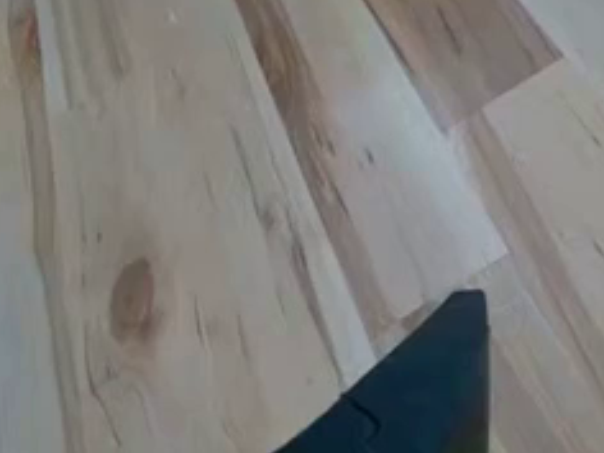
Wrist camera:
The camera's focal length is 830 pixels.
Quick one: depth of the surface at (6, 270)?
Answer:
12.6 in
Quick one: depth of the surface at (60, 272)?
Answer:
12.0 in
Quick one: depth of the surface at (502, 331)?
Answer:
8.1 in
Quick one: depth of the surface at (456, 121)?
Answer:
9.7 in
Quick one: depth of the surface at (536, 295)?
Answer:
8.1 in
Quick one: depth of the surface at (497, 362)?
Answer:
7.9 in
